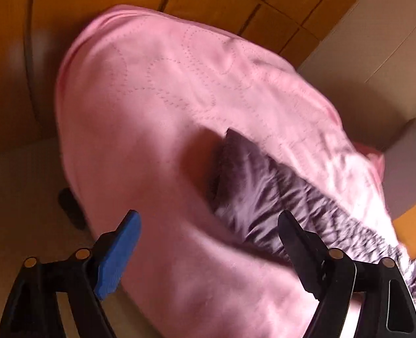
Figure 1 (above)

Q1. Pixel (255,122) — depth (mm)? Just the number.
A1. 299

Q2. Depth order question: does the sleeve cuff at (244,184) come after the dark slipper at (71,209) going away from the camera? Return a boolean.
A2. False

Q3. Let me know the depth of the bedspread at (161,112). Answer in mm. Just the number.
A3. 218

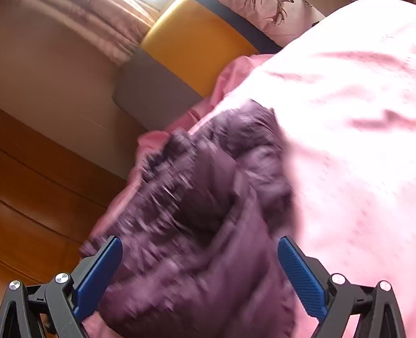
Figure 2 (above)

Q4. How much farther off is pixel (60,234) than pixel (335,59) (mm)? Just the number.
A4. 798

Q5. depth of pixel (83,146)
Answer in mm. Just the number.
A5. 1453

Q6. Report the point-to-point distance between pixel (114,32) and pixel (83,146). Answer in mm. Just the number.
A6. 1030

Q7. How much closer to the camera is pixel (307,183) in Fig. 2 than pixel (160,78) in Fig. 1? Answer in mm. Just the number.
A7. 56

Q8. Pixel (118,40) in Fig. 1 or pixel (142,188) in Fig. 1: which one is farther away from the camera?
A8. pixel (118,40) in Fig. 1

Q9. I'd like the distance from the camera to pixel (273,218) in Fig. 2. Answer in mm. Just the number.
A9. 185

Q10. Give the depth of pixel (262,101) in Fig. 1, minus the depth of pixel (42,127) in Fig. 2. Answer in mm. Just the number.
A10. -864

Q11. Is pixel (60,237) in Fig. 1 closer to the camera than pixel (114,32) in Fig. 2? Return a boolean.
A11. True

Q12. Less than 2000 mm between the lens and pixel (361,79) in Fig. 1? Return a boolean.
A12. True

